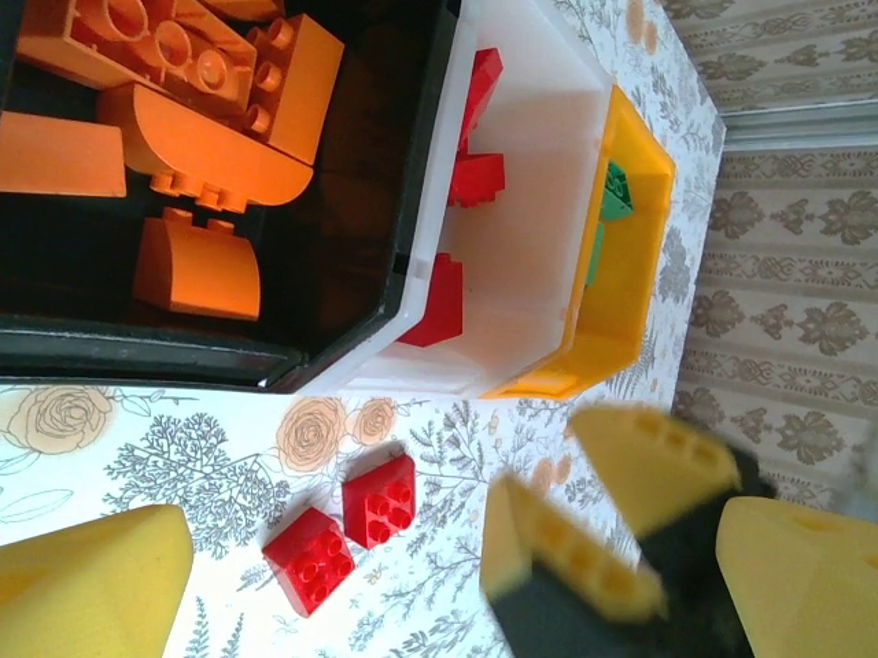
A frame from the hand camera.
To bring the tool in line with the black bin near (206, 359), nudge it left.
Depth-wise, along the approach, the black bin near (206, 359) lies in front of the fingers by 8 cm.
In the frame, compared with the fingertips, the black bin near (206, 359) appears higher.
